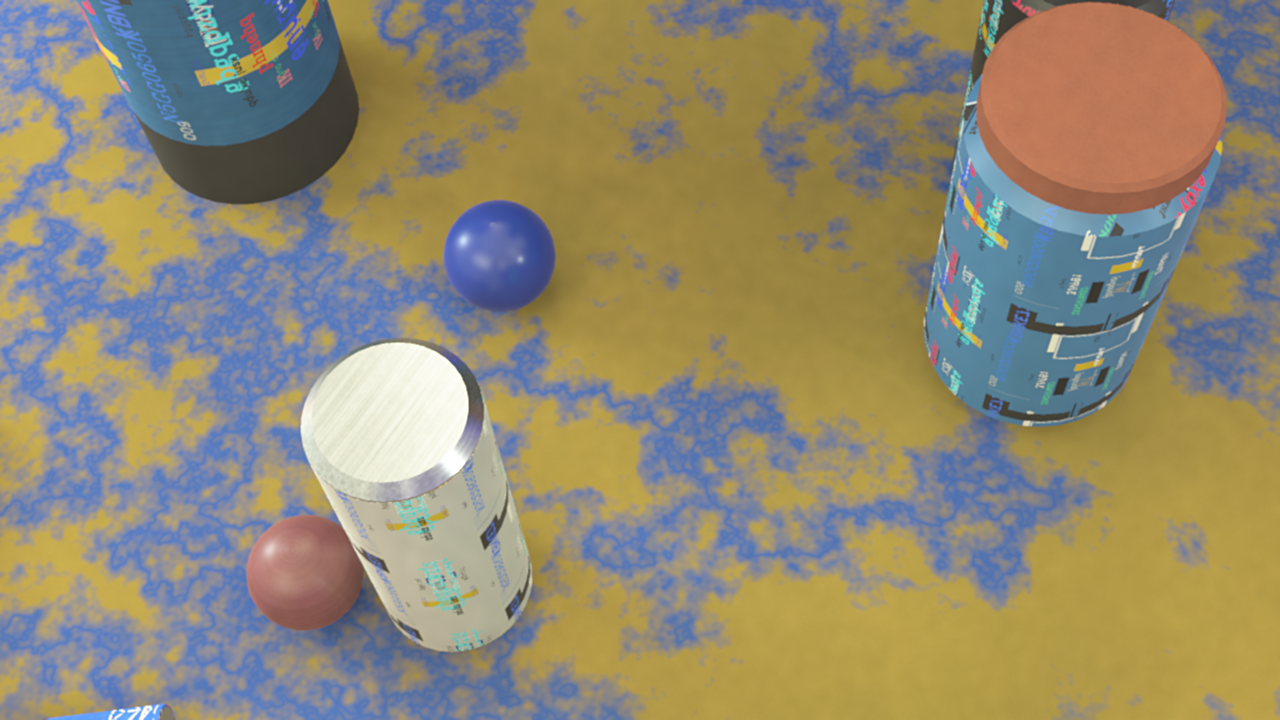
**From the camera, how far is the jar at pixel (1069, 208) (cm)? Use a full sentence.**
Looking through the camera, the jar at pixel (1069, 208) is about 48.2 cm away.

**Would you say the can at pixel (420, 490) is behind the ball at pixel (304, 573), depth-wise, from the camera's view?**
Nope

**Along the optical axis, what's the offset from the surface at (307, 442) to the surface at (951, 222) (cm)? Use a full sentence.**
Behind the surface at (307, 442), at a greater camera distance, sits the surface at (951, 222), by 7.5 cm.

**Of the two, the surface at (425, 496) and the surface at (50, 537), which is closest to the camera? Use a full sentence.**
Between the surface at (425, 496) and the surface at (50, 537), the one closer to the camera is the surface at (425, 496).

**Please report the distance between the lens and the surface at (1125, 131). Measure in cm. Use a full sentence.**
Looking through the camera, the surface at (1125, 131) is about 48.0 cm away.

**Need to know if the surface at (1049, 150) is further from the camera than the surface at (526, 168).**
Nope

